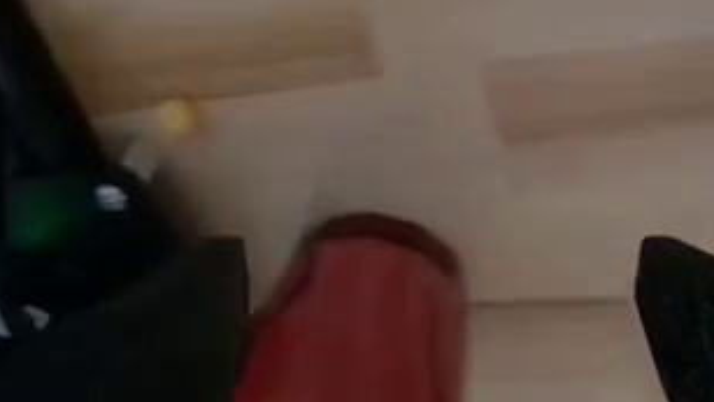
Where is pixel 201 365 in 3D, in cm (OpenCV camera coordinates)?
(-1.7, 1.8, 8.7)

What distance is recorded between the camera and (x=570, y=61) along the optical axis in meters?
0.197

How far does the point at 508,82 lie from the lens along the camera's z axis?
20.5 cm

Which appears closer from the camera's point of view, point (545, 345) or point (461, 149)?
point (461, 149)

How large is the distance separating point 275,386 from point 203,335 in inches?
4.79

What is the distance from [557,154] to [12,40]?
16.1 cm

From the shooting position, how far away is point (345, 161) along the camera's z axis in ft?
0.773

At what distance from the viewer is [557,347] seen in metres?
0.270

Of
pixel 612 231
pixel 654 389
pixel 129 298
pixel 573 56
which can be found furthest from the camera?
pixel 654 389

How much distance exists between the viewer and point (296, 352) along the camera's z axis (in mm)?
210

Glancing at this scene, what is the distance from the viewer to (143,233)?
24.4 centimetres

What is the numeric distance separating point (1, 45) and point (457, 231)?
0.485ft

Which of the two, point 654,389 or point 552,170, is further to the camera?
point 654,389

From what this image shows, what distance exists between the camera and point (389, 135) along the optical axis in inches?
8.90

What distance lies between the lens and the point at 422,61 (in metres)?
0.207

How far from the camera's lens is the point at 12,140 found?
0.236 m

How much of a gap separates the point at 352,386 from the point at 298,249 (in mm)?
73

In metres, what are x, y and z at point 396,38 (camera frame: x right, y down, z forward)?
(0.011, -0.045, 0.204)

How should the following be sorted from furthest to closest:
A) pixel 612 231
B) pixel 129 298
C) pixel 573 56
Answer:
pixel 612 231 → pixel 573 56 → pixel 129 298

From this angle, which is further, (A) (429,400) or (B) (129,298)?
(A) (429,400)

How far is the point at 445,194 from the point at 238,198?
0.231 feet

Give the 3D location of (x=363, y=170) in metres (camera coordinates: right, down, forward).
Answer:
(0.002, -0.010, 0.236)

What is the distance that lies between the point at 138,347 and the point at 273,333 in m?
0.148
